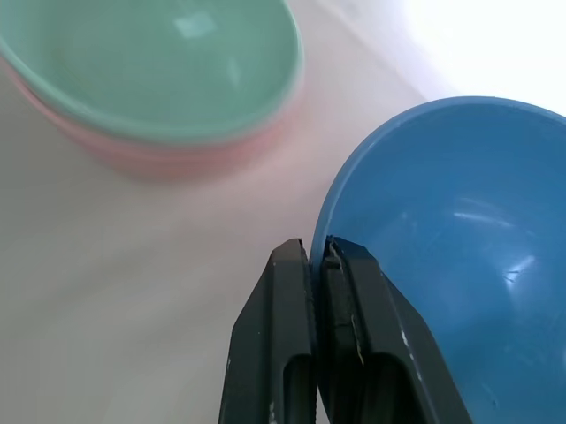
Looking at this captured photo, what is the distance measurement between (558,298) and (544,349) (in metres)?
0.022

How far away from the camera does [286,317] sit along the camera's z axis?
0.204 feet

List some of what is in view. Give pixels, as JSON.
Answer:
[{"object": "green bowl", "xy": [160, 62]}, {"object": "pink bowl", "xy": [151, 150]}, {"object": "blue bowl", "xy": [460, 230]}]

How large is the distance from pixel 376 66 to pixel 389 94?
0.103ft

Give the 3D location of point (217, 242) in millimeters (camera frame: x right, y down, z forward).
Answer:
(-33, 17, 194)

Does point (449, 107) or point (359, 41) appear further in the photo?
point (359, 41)

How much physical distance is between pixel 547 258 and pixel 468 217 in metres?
0.039

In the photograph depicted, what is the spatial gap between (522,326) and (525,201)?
5.2 centimetres

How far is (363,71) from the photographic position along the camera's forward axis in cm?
29.3

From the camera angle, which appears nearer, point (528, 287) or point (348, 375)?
point (348, 375)

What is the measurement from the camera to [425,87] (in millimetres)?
314

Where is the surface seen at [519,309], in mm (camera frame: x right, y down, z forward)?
(101, 41, 145)

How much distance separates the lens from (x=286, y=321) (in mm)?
61

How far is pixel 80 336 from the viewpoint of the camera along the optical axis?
160 millimetres

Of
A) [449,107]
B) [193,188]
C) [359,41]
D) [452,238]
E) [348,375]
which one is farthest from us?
[359,41]

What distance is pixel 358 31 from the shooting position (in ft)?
1.042

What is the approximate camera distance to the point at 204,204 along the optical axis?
0.653ft

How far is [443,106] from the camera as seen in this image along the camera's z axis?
0.102 meters
